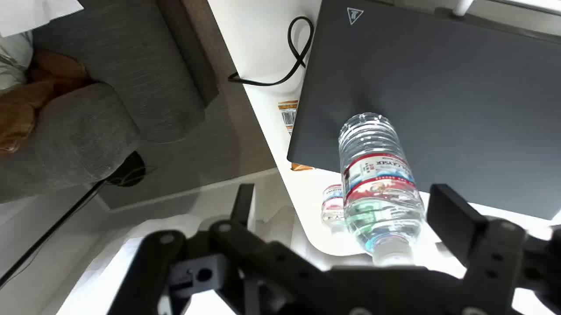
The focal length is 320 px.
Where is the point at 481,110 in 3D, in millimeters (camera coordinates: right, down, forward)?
(224, -55, 362)

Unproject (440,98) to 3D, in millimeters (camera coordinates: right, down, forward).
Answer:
(177, -68, 360)

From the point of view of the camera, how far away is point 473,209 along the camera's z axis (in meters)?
0.129

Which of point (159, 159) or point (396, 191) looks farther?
point (159, 159)

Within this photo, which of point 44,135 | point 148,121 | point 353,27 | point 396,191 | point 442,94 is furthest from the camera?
point 148,121

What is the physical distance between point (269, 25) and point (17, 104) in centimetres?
76.4

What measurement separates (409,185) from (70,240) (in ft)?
6.338

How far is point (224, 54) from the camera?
4.404 feet

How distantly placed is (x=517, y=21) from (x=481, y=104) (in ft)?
0.613

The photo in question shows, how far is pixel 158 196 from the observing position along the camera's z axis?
1874mm

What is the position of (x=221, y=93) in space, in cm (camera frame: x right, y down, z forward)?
(-27.2, -29.7, 145.4)

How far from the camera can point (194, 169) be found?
1739 millimetres

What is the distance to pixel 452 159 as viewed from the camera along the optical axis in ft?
1.315

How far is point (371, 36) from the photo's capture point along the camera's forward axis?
0.333 m

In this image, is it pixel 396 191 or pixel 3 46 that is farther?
pixel 3 46

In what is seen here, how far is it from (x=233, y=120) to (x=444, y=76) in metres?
1.255

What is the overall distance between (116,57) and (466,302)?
105.2 centimetres

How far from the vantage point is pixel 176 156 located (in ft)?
5.577

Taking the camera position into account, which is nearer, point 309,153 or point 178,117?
point 309,153

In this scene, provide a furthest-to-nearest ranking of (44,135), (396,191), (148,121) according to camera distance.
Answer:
(148,121) → (44,135) → (396,191)

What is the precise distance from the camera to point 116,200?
193.8 centimetres

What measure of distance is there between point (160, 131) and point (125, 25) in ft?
1.066

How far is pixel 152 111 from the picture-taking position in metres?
1.011
